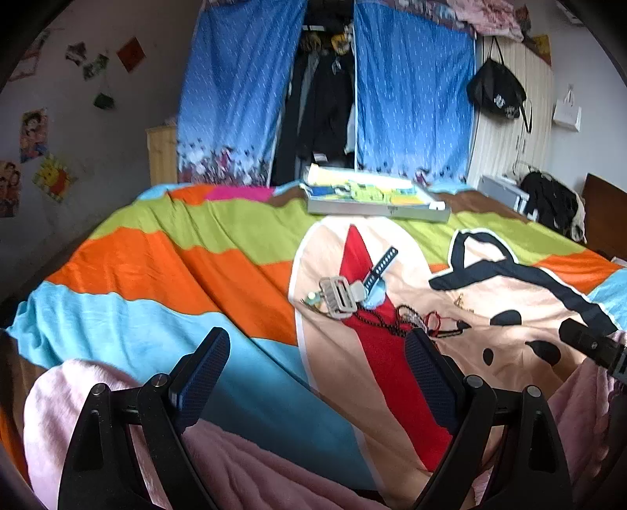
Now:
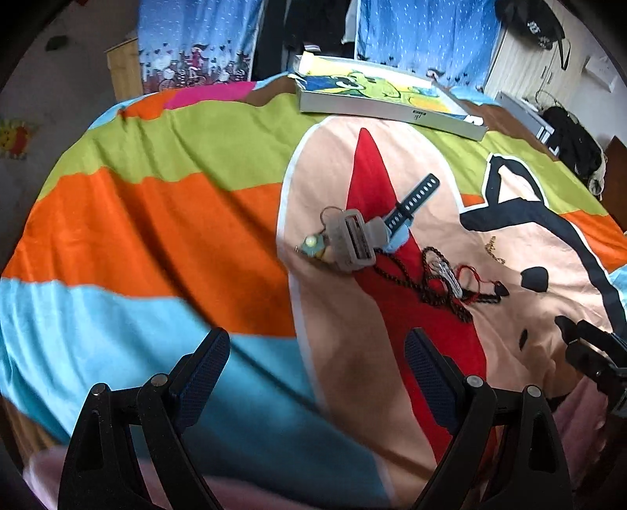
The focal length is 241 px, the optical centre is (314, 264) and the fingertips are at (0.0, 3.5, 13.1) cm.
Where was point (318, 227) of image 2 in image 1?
[317, 289]
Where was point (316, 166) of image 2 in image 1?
[317, 251]
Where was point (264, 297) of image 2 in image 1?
[279, 321]
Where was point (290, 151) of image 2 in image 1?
[299, 240]
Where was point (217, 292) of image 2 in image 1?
[248, 316]
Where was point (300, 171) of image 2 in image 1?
[306, 254]
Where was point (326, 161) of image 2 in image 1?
[324, 248]
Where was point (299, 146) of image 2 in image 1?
[306, 237]
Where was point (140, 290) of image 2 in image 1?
[192, 310]
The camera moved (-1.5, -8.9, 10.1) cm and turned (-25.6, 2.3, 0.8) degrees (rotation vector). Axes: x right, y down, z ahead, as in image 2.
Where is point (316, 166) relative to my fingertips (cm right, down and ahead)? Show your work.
Match in image 1: (317, 251)
Lens distortion: too large to triangulate
Depth by eye ≈ 28.6 cm
Right of the camera ≈ 0.2 cm
Down from the camera ≈ -12.2 cm
From the fingertips = (right, down, depth) − fingertips = (0.2, -12.2, 28.6) − (0.0, 3.5, 13.1) = (0.2, -15.7, 15.5) cm
Between the fingers? no
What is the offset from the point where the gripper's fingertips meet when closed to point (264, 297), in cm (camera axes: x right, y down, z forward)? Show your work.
Match in image 1: (279, 321)
Lens distortion: small
With the camera's turn undone = (279, 321) rotated by (25.6, -2.3, -0.8) degrees = (269, 212)
Disparity in y = 212 − 297 = -85 px
Pixels from centre = 212 − 264 = -52 px
Depth = (focal length × move down − pixels from centre × move ahead) / disparity = (241 × (-8.9) − (-52) × 10.1) / (-85) = (-2144.9 − (-525.2)) / (-85) = -1619.7 / (-85) = 19.1 cm
Right of the camera ≈ -4.1 cm
Down from the camera ≈ 2.7 cm
From the fingertips = (right, down, depth) − fingertips = (-4.1, 2.7, 19.1) − (0.0, 3.5, 13.1) = (-4.1, -0.8, 6.0) cm
Between the fingers? no
